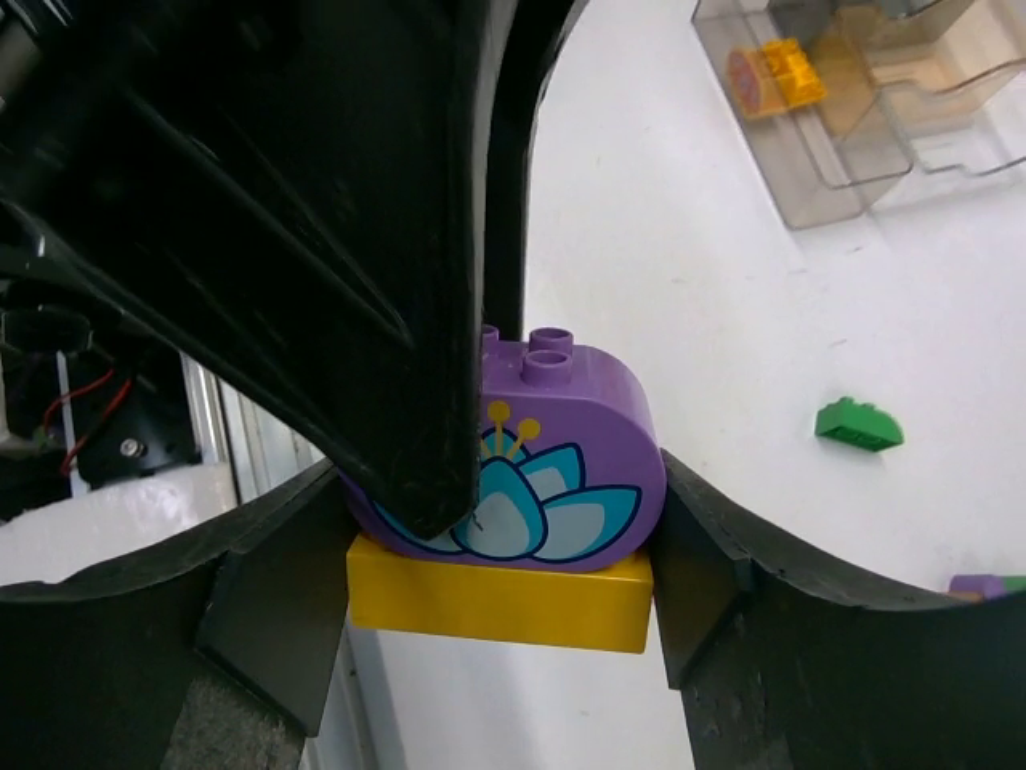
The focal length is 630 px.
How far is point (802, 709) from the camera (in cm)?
6.3
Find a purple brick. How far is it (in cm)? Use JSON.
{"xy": [561, 466], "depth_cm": 11.6}
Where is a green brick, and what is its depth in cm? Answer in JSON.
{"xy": [858, 424], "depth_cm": 43.1}
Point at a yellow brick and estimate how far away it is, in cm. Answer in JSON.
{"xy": [499, 592], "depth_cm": 12.7}
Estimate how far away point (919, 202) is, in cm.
53.4
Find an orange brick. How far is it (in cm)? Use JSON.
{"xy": [779, 72], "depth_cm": 52.5}
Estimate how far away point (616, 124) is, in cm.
52.2
